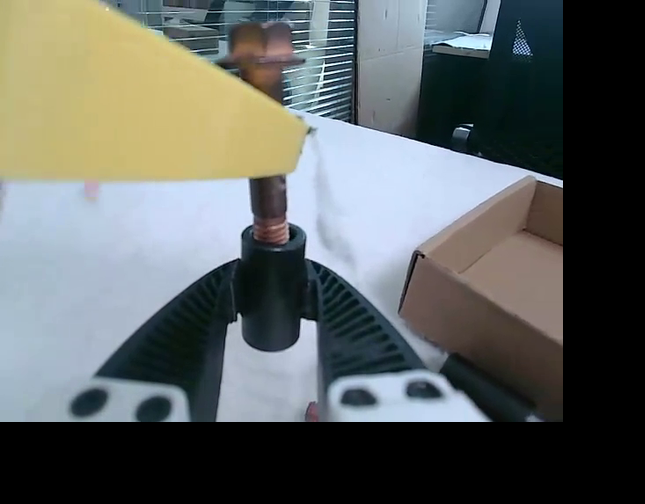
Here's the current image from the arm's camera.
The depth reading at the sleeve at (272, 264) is 115 millimetres.
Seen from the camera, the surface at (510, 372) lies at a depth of 173 millimetres.
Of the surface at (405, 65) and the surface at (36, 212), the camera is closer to the surface at (36, 212).
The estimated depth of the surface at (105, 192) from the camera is 354 millimetres.
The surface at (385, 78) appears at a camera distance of 1434 millimetres.
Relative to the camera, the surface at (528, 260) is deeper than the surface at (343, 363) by 187 millimetres.
